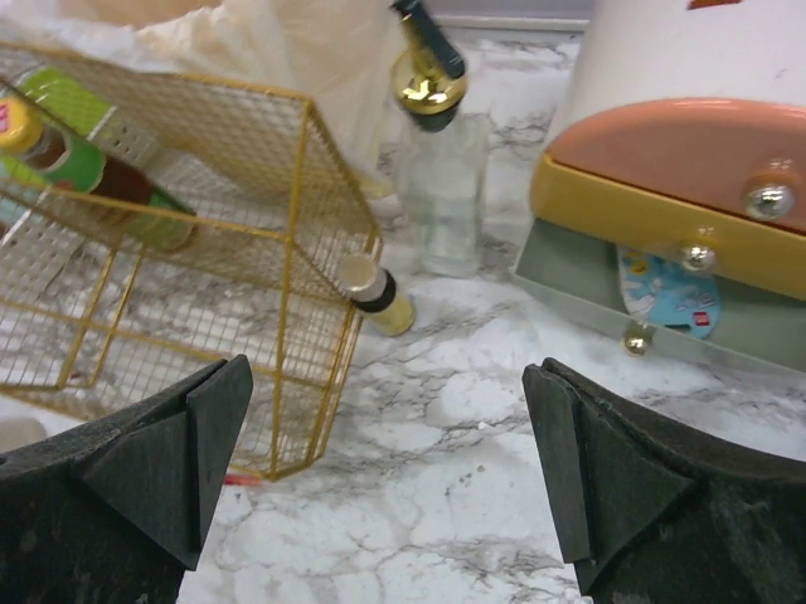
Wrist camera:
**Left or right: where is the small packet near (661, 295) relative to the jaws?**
right

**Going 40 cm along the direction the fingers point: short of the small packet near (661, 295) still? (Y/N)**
N

